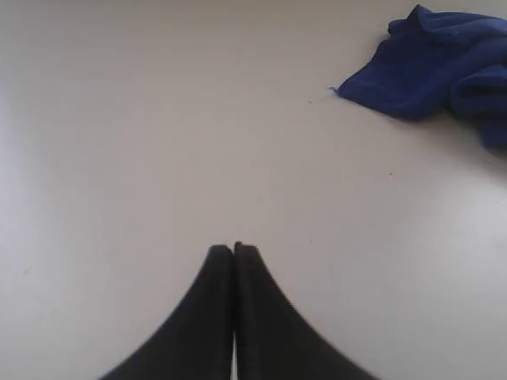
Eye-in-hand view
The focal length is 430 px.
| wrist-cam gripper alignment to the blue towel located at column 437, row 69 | 19 centimetres to the right; 1 centimetre up |
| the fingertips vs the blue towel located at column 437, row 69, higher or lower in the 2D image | lower |
